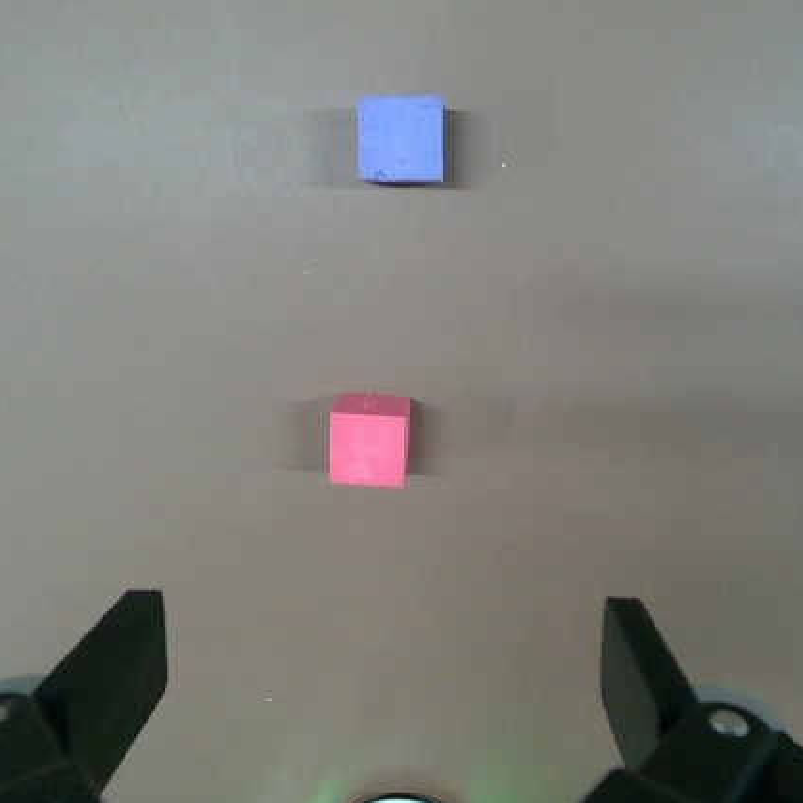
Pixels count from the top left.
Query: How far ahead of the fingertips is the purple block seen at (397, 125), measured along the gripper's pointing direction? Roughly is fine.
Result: 39 cm
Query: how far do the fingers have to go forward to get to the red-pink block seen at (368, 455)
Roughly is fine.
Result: 42 cm
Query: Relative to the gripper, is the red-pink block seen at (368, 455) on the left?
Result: yes
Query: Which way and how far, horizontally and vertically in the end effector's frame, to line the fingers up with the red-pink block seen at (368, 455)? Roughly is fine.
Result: 4 cm left and 5 cm down
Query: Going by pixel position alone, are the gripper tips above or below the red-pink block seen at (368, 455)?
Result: below
